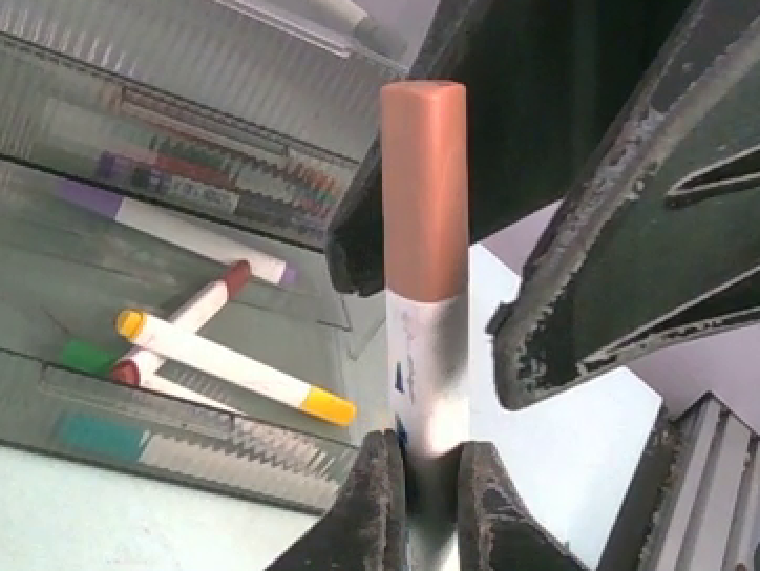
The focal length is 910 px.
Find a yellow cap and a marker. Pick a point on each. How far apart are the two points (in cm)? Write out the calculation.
Yellow cap: pixel (322, 404), depth ≈ 41.9 cm
Marker: pixel (420, 103), depth ≈ 12.1 cm
Gap in the image plane ≈ 8.0 cm
Depth gap = 41.9 − 12.1 = 29.8 cm
Distance = √(gap in the image plane² + depth gap²) = √(8.0² + 29.8²) = 30.9 cm
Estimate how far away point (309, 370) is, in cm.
45.5
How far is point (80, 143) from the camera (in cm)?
35.6
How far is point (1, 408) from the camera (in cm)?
31.8
